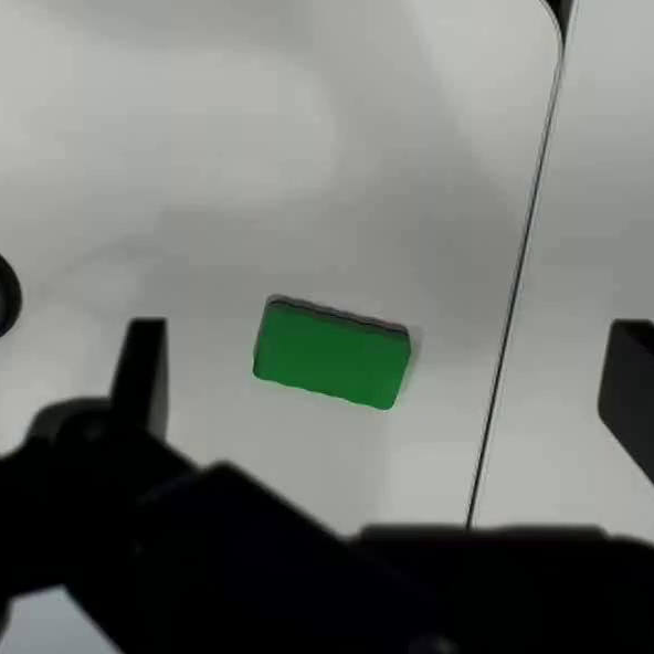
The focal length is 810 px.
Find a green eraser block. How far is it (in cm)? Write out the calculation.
Pixel: (329, 351)
Endpoints: (259, 334), (405, 371)
Size in pixels = √((405 − 259)² + (371 − 334)²) = 151 px
Physical size ≈ 10.6 cm
Depth = focal length × physical size / size in pixels = 810 × 10.6 / 151 = 56.9 cm
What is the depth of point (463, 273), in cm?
56.3
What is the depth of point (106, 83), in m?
0.54
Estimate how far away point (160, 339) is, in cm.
14.5
